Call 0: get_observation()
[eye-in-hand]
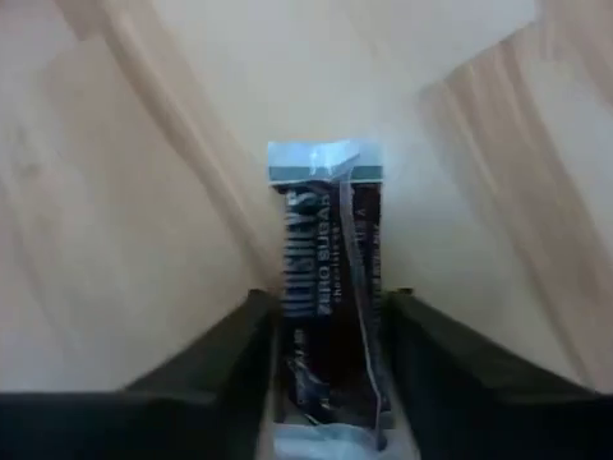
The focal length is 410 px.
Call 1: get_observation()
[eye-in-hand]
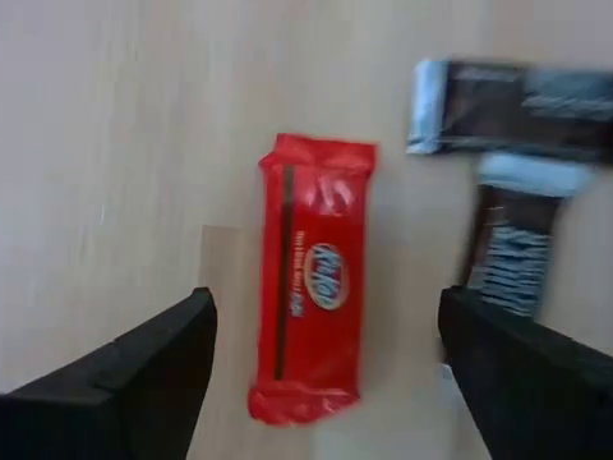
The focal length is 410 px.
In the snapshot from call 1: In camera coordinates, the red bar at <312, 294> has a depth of 13.0 cm.
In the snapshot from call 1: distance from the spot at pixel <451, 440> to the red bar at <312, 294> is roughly 6.7 cm
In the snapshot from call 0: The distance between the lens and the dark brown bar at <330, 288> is 8.8 cm.
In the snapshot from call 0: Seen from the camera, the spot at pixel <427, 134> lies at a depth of 9.7 cm.
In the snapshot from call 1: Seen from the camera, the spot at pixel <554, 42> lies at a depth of 13.8 cm.
